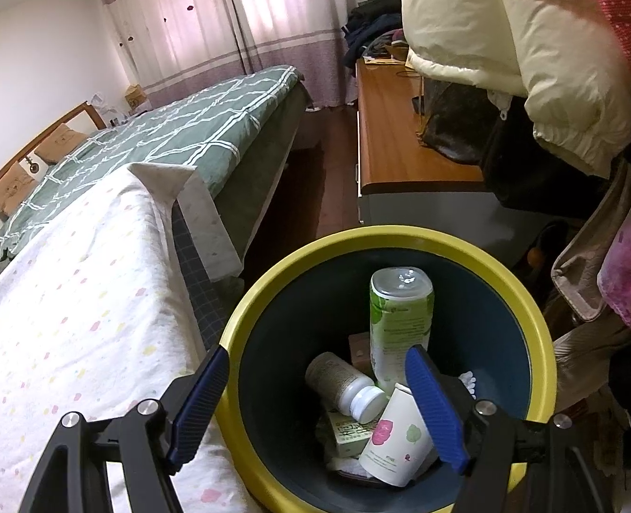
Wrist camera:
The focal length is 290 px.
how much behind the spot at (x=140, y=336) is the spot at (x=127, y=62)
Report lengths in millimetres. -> About 2052 mm.
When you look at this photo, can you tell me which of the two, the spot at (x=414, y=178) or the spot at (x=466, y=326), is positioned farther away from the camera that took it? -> The spot at (x=414, y=178).
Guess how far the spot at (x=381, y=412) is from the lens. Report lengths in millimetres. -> About 251 mm.
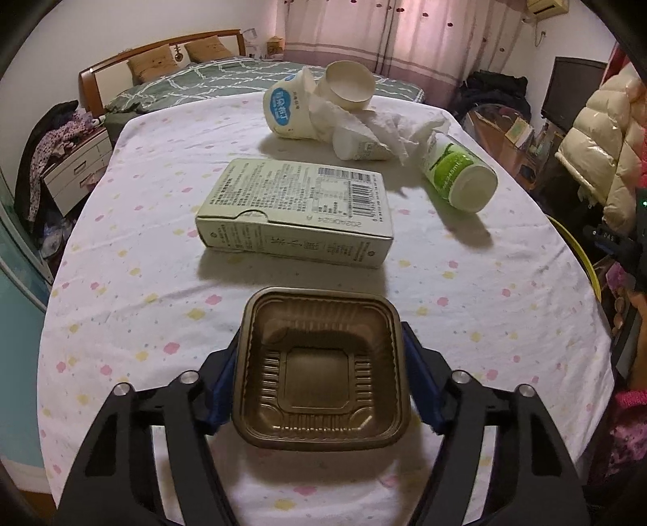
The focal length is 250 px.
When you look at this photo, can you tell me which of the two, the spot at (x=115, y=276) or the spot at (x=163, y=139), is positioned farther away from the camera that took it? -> The spot at (x=163, y=139).
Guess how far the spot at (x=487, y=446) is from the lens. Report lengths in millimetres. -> About 91 mm.
